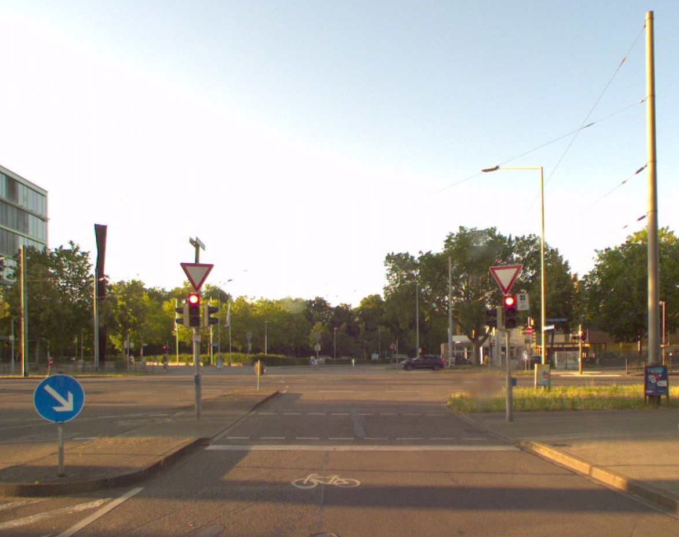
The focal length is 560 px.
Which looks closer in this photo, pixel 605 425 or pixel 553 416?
pixel 605 425

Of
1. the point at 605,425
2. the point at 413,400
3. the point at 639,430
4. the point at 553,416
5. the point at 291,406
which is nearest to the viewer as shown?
the point at 639,430

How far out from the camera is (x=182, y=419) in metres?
14.1

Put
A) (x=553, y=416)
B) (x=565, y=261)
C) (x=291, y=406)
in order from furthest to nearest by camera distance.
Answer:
1. (x=565, y=261)
2. (x=291, y=406)
3. (x=553, y=416)

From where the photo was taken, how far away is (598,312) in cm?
6833

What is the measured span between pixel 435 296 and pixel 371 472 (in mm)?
56741

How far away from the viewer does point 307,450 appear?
9.32 meters

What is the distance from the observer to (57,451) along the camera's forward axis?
9.51 metres

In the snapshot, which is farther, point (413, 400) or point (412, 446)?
point (413, 400)

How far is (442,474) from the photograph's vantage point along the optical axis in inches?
290

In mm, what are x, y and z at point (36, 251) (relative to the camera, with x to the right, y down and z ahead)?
(-40508, -1963, 76765)

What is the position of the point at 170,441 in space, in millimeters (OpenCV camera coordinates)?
(-2941, 2964, 9473)

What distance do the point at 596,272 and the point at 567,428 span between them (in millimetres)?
63596

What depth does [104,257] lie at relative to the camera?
237ft

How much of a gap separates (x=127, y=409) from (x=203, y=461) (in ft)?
34.2

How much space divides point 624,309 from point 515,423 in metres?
54.7

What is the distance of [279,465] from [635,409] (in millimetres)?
12079

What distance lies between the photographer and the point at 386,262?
71.0 meters

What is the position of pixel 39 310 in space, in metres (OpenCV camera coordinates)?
(-32.40, 4.60, 60.94)

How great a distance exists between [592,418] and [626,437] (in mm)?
4059

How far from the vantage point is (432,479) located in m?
6.97

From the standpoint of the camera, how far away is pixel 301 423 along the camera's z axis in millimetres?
13254

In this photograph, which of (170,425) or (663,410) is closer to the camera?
(170,425)
